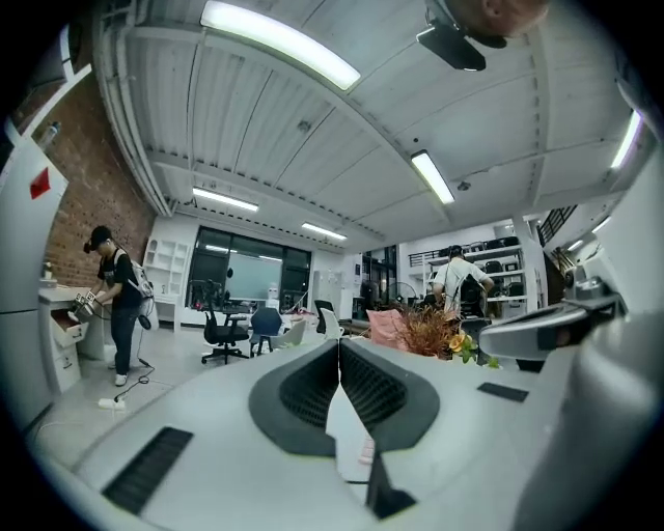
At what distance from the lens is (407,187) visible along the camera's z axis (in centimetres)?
232.3

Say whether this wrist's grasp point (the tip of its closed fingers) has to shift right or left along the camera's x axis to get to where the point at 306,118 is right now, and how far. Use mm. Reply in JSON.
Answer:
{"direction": "left", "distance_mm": 325}

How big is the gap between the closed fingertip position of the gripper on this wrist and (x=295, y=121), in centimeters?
212.3

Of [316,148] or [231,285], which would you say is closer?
[316,148]

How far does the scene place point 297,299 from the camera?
4.51 meters

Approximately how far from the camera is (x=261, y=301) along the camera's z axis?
156.00 inches

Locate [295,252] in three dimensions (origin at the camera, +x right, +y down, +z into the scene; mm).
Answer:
(-1220, -354, 4649)

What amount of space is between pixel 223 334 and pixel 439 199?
3837mm

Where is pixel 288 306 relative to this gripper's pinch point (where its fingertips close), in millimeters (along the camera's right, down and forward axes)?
(-1346, 1164, 4218)

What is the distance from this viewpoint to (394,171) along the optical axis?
203.8cm

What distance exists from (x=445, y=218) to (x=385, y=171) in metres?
1.76

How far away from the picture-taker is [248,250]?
3890mm

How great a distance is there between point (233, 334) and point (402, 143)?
3.14 meters

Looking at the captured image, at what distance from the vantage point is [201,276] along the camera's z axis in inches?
123.47

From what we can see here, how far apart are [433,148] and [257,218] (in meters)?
3.82

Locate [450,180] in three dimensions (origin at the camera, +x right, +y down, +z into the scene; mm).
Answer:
(1814, -1315, 1978)

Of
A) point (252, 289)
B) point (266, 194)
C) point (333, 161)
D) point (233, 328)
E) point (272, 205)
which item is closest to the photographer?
point (233, 328)

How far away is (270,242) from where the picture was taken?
4267 millimetres

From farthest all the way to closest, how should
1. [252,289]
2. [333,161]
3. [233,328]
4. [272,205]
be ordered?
1. [252,289]
2. [272,205]
3. [333,161]
4. [233,328]

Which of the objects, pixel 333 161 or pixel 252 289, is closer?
pixel 333 161

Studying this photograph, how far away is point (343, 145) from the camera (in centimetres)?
169.4

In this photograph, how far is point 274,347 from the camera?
1.30 meters

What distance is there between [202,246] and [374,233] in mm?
4454

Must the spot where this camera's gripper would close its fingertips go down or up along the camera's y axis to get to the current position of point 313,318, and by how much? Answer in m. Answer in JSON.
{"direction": "down", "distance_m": 1.384}

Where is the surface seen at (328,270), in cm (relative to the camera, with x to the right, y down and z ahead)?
(-22.2, 18.5, 482.8)

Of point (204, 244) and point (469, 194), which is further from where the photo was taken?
point (204, 244)

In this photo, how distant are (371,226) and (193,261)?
4519mm
